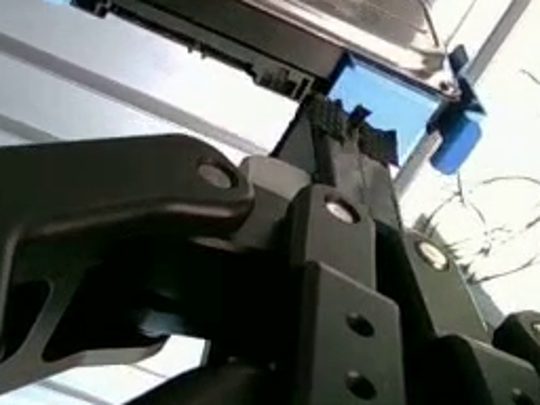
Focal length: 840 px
shallower of the spot at [325, 32] and the spot at [20, 372] = spot at [20, 372]
shallower of the spot at [342, 171] and the spot at [100, 127] = spot at [342, 171]
shallower of the spot at [534, 224] and the spot at [64, 20] = spot at [64, 20]
the spot at [203, 64] camera distance (centimeters) = 37.8
the spot at [342, 171] to the spot at [534, 224] straight line (centimeters) = 133.2
the spot at [100, 127] ↔ the spot at [325, 32] distance (centimeters) = 21.1
